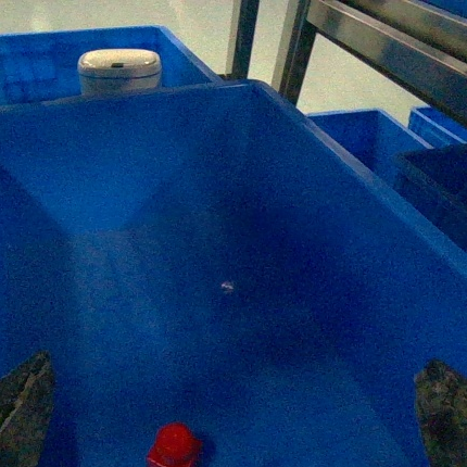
fingertips to the red block along approach axis	11.5 centimeters
the red block left or right of hand	left
wrist frame vert delta from the tool axis to the red block	19.4 centimeters down
